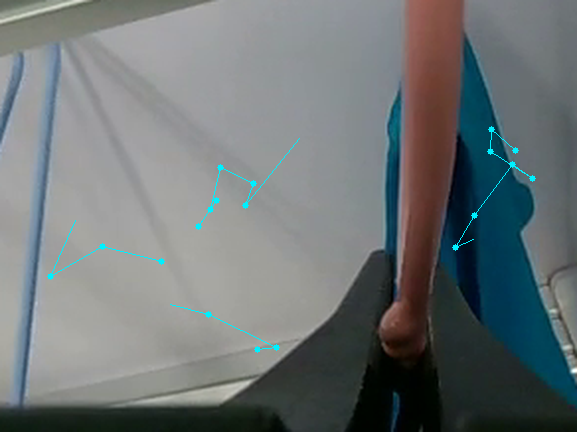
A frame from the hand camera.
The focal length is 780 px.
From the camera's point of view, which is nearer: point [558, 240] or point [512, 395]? Point [512, 395].
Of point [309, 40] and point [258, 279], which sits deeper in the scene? Point [258, 279].
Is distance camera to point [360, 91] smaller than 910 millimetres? Yes.
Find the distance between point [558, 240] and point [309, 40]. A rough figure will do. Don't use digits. Two hundred fifty-eight millimetres.
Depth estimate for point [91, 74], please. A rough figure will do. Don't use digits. Three hundred sixty-three millimetres.
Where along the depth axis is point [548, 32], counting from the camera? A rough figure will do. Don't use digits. Three hundred forty-six millimetres.
